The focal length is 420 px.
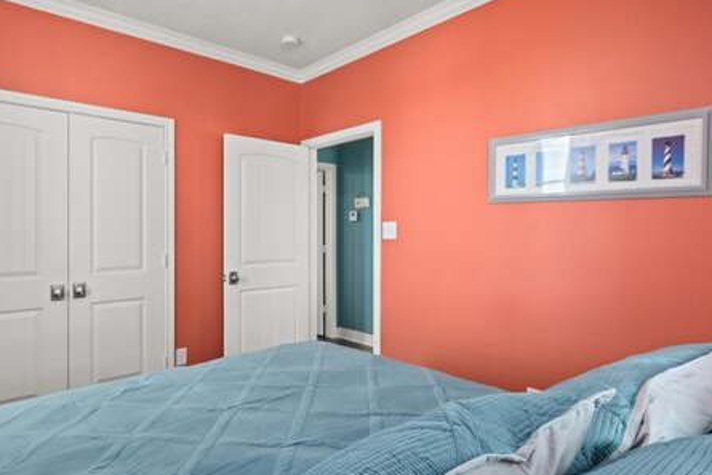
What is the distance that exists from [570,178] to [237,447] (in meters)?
2.05

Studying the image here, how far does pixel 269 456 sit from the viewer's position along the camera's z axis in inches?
41.4

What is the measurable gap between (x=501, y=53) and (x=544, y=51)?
247 millimetres

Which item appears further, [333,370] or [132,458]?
[333,370]

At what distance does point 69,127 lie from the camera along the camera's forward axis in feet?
8.12

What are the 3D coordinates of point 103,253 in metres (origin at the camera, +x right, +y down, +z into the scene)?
(-1.69, 0.11, 2.63)

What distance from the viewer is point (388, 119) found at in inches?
124

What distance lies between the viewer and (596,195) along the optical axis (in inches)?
86.9

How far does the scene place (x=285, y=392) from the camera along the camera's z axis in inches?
58.6

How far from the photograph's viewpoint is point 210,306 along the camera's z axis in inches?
127

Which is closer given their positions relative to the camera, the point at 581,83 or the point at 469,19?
the point at 581,83

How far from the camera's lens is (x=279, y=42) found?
3144 millimetres

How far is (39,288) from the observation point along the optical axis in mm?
2361

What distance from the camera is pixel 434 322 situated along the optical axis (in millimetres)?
2897

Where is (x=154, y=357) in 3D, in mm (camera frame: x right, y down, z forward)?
(-1448, 854, 2868)

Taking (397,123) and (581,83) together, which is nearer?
(581,83)

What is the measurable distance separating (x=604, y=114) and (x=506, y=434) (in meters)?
1.95

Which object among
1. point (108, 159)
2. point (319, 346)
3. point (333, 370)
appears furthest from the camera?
point (108, 159)

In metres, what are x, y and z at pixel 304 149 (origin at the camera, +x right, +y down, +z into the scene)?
(-0.48, -0.79, 3.70)

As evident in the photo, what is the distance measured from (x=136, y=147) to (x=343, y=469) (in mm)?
2799

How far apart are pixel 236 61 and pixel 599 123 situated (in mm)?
2645

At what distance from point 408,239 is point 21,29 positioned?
2.83 m

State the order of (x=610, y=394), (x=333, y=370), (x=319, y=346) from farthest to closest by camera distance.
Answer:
1. (x=319, y=346)
2. (x=333, y=370)
3. (x=610, y=394)
